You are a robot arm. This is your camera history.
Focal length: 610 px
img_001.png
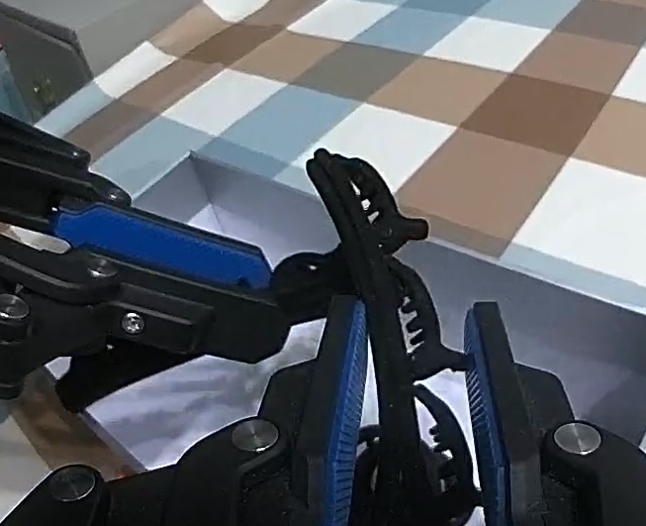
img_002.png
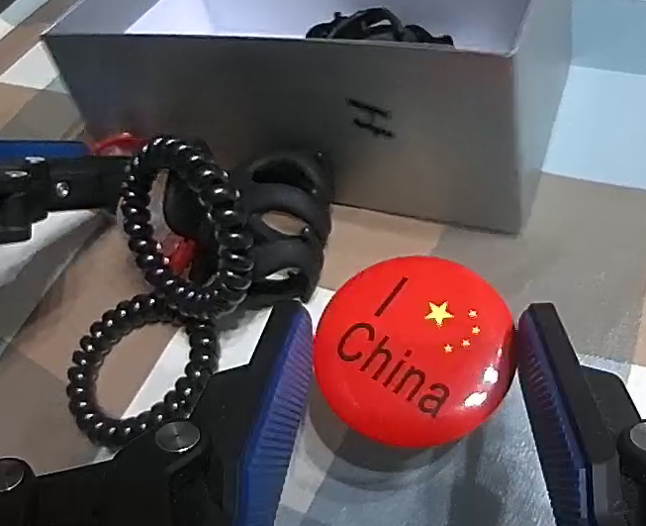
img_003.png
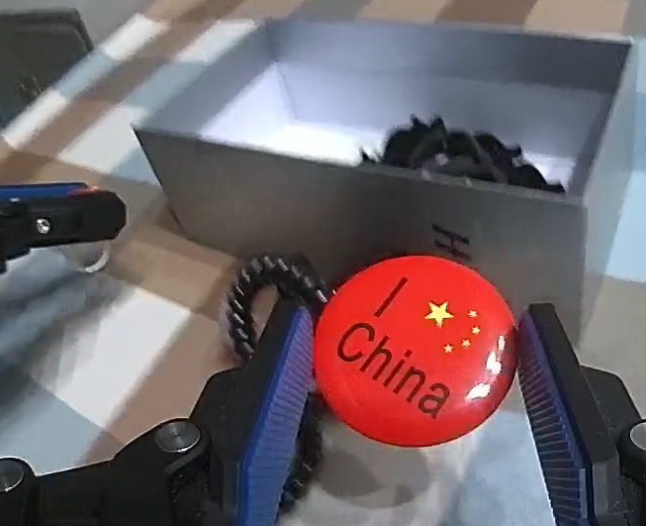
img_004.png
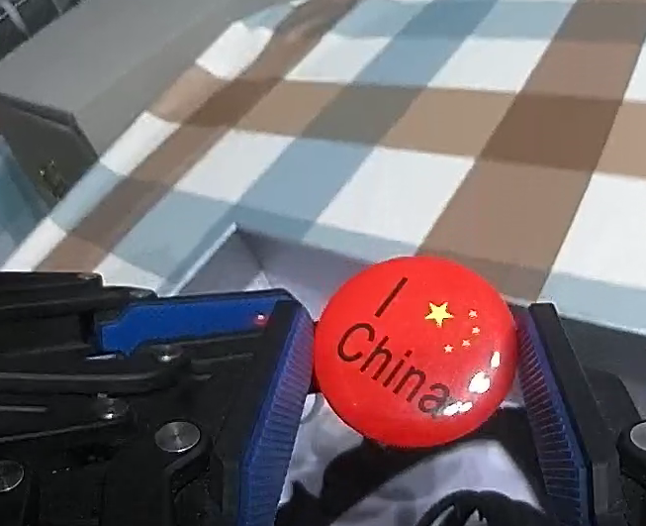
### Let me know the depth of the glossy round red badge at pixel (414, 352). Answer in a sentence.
The distance from the camera to the glossy round red badge at pixel (414, 352) is 0.120 meters.

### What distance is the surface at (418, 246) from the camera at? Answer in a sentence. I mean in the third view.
The camera depth at the surface at (418, 246) is 0.193 meters.

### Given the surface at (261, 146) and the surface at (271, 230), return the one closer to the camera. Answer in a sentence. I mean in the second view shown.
From the camera's viewpoint, the closer of the surface at (261, 146) and the surface at (271, 230) is the surface at (271, 230).

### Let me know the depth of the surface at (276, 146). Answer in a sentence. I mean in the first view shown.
The surface at (276, 146) sits 0.330 meters from the camera.

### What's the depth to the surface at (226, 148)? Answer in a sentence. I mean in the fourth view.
The surface at (226, 148) sits 0.404 meters from the camera.

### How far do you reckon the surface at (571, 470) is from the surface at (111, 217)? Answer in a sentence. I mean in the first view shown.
In the real scene, the surface at (571, 470) and the surface at (111, 217) are separated by 0.123 meters, point to point.

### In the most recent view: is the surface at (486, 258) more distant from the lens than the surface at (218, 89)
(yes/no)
No

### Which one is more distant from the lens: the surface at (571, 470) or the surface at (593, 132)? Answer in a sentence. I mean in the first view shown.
Given the surface at (571, 470) and the surface at (593, 132), the farther one from the lens is the surface at (593, 132).

